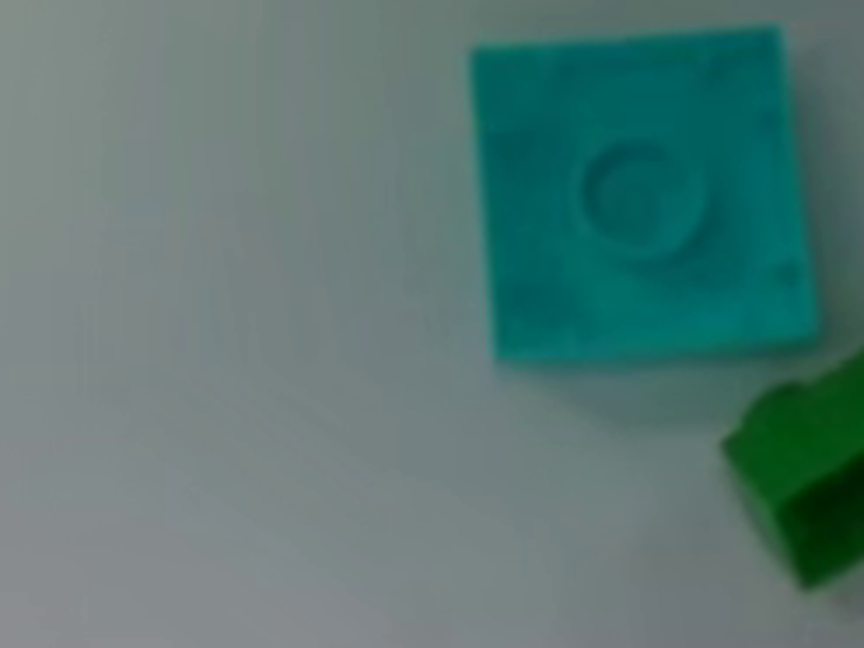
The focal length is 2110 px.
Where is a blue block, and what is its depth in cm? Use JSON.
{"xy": [641, 169], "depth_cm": 21.3}
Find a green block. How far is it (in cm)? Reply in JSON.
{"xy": [851, 453], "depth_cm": 20.0}
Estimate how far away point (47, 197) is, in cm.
22.3
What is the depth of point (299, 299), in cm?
22.0
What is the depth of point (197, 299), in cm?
22.0
